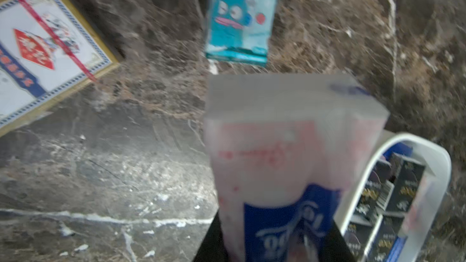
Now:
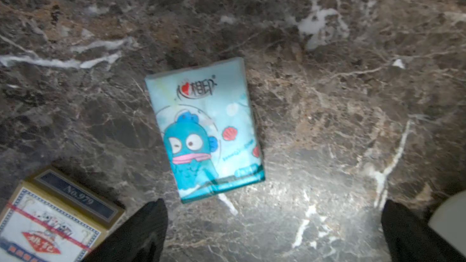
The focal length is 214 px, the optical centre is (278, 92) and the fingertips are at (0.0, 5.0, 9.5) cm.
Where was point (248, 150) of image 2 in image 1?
[265, 36]
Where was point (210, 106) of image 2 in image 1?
out of view
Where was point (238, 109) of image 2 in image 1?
[271, 5]
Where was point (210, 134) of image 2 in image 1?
[248, 12]
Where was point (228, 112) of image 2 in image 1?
[265, 3]
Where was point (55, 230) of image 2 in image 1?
[60, 42]
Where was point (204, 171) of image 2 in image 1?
[234, 37]
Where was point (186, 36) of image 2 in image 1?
out of view
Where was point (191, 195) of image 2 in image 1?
[218, 53]
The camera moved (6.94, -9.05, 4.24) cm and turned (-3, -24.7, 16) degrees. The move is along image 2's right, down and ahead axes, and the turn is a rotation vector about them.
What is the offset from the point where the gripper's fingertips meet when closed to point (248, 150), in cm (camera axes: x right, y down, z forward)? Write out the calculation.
Same point in image 1: (265, 36)
Lens distortion: small
With the camera's turn undone = (265, 36) rotated by (3, 24.7, -16) degrees = (342, 13)
Shift in y = 13 - 150 = -137 px
Pixels from centre = 13 - 92 = -79 px
Depth = (focal length * move down - pixels from centre * move ahead) / shift = (214 * (-9.05) - (-79) * 4.24) / (-137) = (-1936.7 - (-334.96)) / (-137) = -1601.74 / (-137) = 11.7 cm
Right of the camera ~ -1.6 cm
Down from the camera ~ 3.0 cm
From the fingertips = (right, down, depth) - fingertips = (-1.6, 3.0, 11.7) - (0.0, 5.0, 9.5) = (-1.6, -2.0, 2.2) cm
Between the fingers? no
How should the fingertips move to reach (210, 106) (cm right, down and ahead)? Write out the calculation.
Same point in image 1: out of view, so can't triangulate
Estimated depth ~ 11.9 cm
Right of the camera = (x - centre x) * depth / focal length = (210 - 278) * 11.9 / 214 = -3.8 cm
Down from the camera = (y - centre y) * depth / focal length = (106 - 92) * 11.9 / 214 = 0.8 cm
From the fingertips = (right, down, depth) - fingertips = (-3.8, 0.8, 11.9) - (0.0, 5.0, 9.5) = (-3.8, -4.2, 2.4) cm
Between the fingers? no
